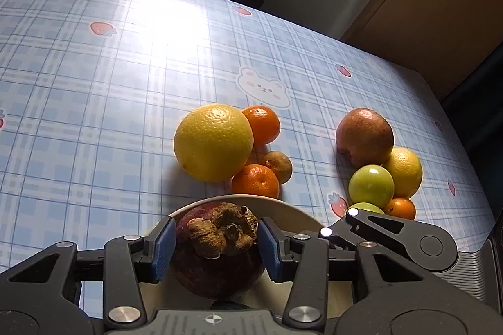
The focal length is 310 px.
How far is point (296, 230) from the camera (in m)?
0.22
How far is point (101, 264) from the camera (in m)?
0.09
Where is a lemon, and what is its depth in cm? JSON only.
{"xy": [212, 143], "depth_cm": 20.5}
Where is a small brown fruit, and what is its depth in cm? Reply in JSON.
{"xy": [274, 160], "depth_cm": 24.8}
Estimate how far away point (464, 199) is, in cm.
39.6
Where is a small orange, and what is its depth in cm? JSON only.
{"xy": [258, 180], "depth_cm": 22.5}
